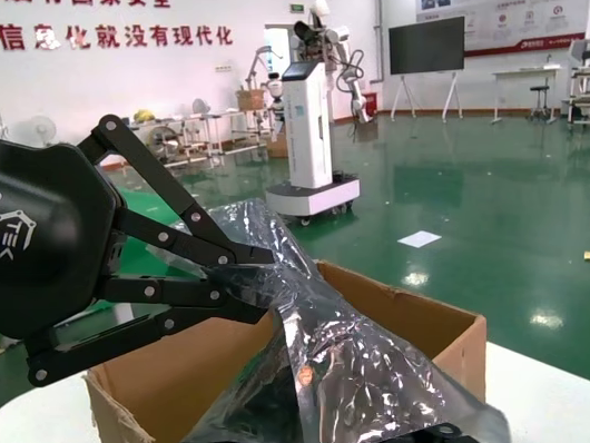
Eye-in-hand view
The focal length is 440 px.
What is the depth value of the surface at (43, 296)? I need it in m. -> 0.168
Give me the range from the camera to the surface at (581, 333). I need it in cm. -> 170.3
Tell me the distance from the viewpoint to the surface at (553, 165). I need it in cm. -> 387.6
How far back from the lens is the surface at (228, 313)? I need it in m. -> 0.193
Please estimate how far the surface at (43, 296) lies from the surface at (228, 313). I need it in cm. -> 7.3
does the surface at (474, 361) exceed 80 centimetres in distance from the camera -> No
